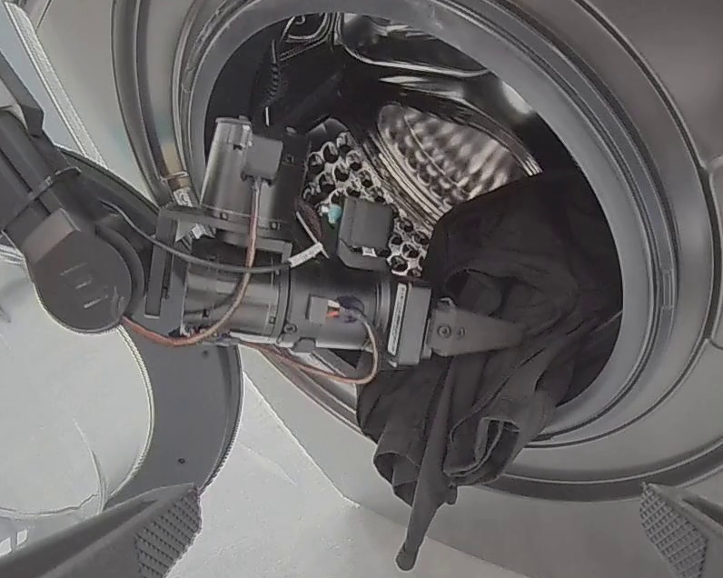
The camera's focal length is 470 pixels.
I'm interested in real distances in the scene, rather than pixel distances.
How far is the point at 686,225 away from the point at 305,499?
Approximately 28.1 inches
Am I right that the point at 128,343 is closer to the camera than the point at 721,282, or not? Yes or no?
No
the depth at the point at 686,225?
Approximately 5.9 inches
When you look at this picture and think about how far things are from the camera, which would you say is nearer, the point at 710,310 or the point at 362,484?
The point at 710,310
